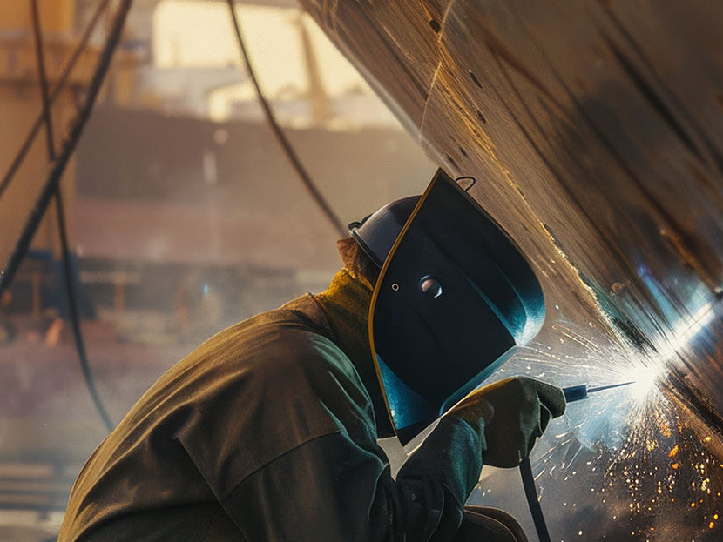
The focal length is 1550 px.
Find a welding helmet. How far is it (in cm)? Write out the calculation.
Location: (443, 301)
Opposite edges: (434, 421), (450, 177)
Span in the image = sqrt((450 - 434)**2 + (421 - 177)**2) = 245 px
Real span ~ 33.7 cm
Depth = focal length * real span / span in the image = 1550 * 33.7 / 245 = 213.2 cm
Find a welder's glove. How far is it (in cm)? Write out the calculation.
Location: (510, 417)
Opposite edges: (476, 431), (562, 393)
Span in the image = sqrt((562 - 476)**2 + (431 - 393)**2) = 94 px
Real span ~ 13.9 cm
Depth = focal length * real span / span in the image = 1550 * 13.9 / 94 = 229.2 cm
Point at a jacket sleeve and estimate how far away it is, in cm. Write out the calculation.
Location: (348, 495)
Opposite edges: (245, 478), (462, 515)
Span in the image = sqrt((462 - 245)**2 + (515 - 478)**2) = 220 px
Real span ~ 27.9 cm
Depth = focal length * real span / span in the image = 1550 * 27.9 / 220 = 196.6 cm
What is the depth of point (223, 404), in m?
1.966
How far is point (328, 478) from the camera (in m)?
1.916
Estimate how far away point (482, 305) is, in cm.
214.2
